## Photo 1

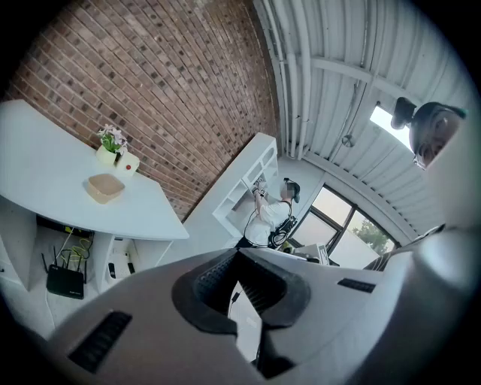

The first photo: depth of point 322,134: 61 inches
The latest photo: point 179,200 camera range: 42 inches
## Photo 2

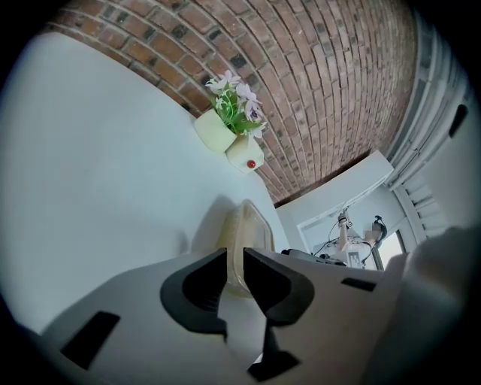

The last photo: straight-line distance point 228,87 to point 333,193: 41 inches
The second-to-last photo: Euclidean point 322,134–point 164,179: 91 inches
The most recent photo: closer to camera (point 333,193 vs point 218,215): Point 218,215
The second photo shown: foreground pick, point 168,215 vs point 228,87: Point 168,215
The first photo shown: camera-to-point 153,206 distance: 20 inches
